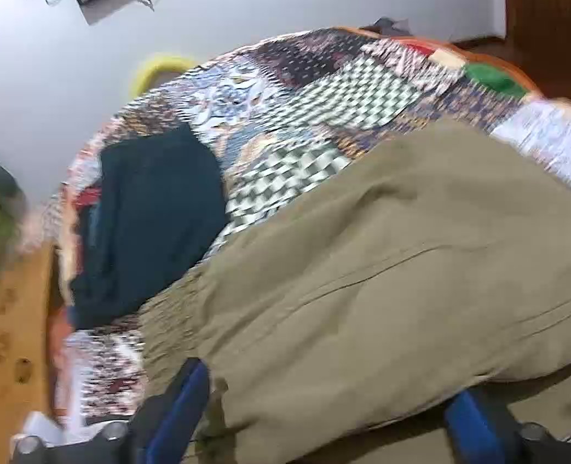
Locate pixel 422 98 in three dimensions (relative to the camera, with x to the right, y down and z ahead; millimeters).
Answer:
(204, -211, 461)

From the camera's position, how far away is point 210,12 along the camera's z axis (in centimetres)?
121.1

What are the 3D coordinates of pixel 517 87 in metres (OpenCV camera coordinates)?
(0.347, -0.240, 0.399)

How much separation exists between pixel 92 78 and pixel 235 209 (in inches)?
50.92

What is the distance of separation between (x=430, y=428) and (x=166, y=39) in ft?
5.076

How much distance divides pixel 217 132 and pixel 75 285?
1.261ft

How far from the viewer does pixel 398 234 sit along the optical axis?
0.544ft

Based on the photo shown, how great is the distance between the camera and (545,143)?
28.9 centimetres

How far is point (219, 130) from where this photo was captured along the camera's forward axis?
24.69 inches

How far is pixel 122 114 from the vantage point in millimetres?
690

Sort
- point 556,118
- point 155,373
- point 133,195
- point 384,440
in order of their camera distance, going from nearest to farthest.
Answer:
point 384,440 < point 155,373 < point 556,118 < point 133,195

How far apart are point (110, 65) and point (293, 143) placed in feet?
4.120

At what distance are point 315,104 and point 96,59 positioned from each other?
1169 mm

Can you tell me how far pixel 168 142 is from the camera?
531mm

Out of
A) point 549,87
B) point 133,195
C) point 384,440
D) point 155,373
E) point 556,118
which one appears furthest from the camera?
point 549,87

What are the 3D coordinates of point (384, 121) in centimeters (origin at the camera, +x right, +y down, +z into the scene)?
(14.7, -17.3, 48.3)

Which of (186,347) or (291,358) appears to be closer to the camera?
(291,358)

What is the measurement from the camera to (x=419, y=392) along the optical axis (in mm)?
97

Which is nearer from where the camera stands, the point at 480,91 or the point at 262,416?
the point at 262,416

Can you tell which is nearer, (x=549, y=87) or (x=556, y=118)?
(x=556, y=118)

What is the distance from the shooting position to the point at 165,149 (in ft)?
1.708

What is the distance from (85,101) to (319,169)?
1369mm

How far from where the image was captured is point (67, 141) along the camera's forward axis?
1.273 m
